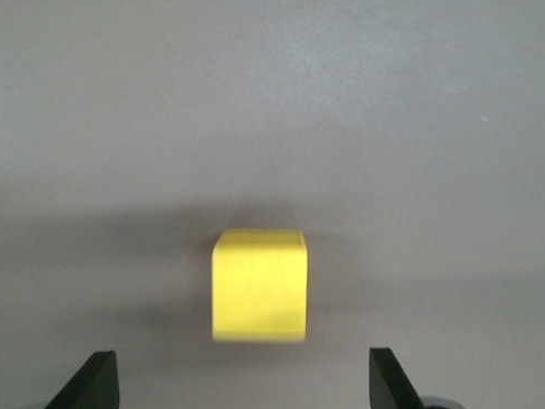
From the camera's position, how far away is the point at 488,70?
0.234m

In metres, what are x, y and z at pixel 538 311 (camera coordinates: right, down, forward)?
(0.159, 0.064, 0.253)

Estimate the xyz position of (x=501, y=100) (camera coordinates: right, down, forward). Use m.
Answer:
(0.128, -0.058, 0.237)

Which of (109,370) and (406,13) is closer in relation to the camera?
(109,370)

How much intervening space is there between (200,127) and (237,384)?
15.6 centimetres

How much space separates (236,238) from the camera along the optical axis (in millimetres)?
223

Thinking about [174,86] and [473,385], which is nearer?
[174,86]

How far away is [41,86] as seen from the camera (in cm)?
23.8

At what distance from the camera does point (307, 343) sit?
0.257 meters

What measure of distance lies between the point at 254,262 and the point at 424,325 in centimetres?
12.4

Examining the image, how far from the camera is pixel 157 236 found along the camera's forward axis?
249mm

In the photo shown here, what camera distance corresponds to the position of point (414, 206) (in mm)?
245

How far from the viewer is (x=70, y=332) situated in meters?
0.257

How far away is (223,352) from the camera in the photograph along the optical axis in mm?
258

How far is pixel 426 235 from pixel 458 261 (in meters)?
0.025

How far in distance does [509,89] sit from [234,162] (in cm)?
15.9

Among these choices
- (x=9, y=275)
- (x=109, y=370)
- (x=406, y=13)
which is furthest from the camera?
(x=9, y=275)

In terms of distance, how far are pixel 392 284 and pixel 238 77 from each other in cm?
14.8

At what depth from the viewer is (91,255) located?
0.822 ft

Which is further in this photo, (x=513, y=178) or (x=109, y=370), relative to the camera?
(x=513, y=178)

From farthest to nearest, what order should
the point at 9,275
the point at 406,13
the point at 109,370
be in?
the point at 9,275 → the point at 406,13 → the point at 109,370

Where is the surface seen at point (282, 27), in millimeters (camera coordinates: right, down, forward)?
(6, -97, 232)

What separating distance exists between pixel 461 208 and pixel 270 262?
0.123m
